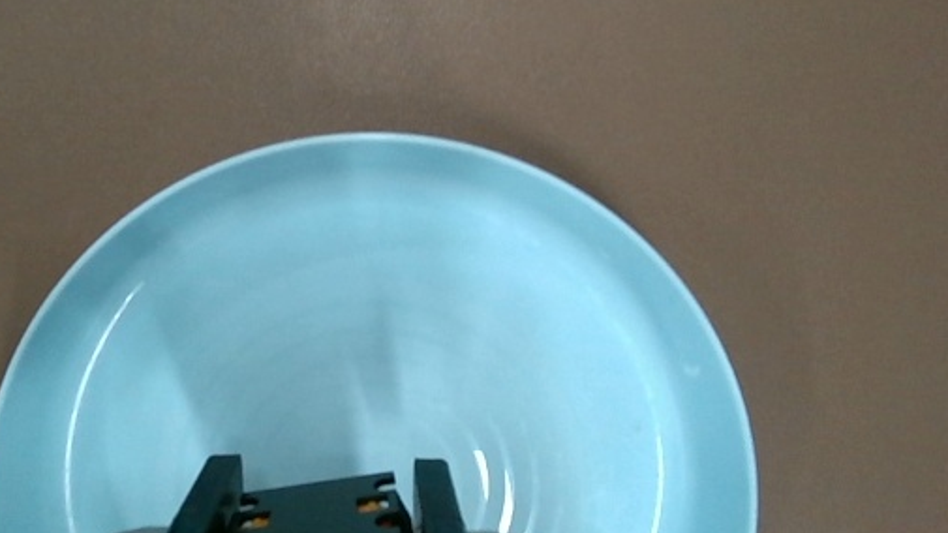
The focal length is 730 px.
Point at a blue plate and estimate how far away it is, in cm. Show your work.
Pixel: (342, 304)
Opposite edges: (24, 341), (739, 393)
Span in pixels = √((739 - 24)² + (393 - 341)²) = 717 px
True span ≈ 16.7 cm
Distance = focal length · true span / span in pixels = 730 · 16.7 / 717 = 17.0 cm
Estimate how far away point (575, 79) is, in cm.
18.2
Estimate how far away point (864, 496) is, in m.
0.197
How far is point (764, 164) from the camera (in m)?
0.186
